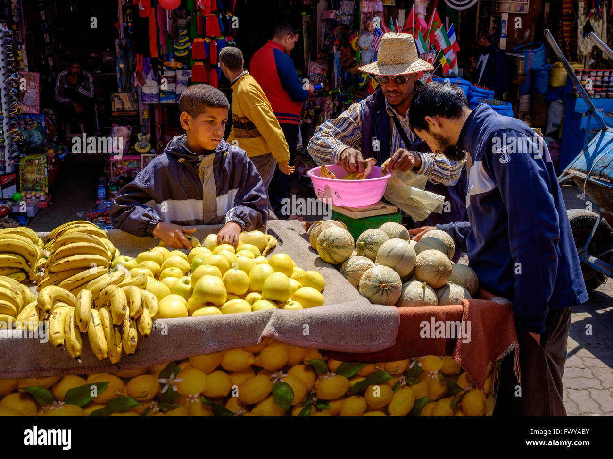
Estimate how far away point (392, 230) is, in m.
2.887
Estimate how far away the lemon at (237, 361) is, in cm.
219.3
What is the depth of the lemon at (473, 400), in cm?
246.3
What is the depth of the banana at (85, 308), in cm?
200.0
